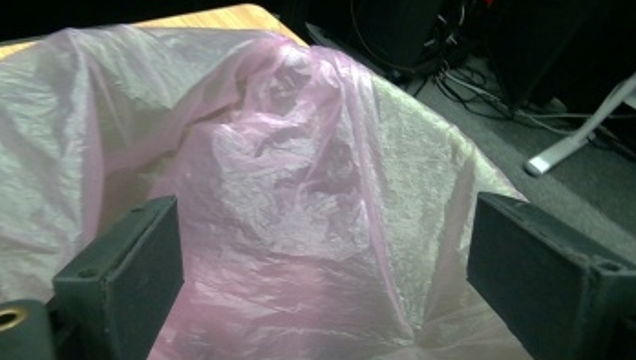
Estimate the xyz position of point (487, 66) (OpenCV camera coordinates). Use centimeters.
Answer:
(81.6, -54.9, 198.7)

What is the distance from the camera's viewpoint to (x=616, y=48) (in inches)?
64.06

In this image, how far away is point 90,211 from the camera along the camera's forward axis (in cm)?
12.3

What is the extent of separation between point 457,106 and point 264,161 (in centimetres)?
174.7

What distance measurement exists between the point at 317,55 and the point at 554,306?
0.485 ft

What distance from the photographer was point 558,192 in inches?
60.57

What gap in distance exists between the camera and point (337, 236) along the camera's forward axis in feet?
0.502

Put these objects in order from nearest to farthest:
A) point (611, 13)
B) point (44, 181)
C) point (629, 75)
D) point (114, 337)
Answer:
point (114, 337), point (44, 181), point (611, 13), point (629, 75)

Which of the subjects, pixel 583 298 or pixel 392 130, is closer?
pixel 583 298

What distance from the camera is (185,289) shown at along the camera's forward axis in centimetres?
15.1

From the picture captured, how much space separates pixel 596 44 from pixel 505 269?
5.993ft

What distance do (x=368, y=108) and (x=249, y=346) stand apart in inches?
4.26

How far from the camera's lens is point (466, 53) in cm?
192.6

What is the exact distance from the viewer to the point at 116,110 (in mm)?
144

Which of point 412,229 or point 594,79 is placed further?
point 594,79

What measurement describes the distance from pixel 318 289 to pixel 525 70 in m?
1.717

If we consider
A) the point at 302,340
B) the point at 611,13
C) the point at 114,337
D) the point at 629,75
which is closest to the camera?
the point at 114,337

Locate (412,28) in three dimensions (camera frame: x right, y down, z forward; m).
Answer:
(0.355, -0.577, 1.546)

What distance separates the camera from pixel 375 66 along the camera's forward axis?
1.705 metres

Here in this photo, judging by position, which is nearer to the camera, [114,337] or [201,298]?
[114,337]

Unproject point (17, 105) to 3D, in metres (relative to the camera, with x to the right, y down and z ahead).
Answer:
(-0.099, -0.025, 0.125)

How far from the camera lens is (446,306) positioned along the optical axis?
5.88 inches

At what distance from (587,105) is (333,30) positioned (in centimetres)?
113.4
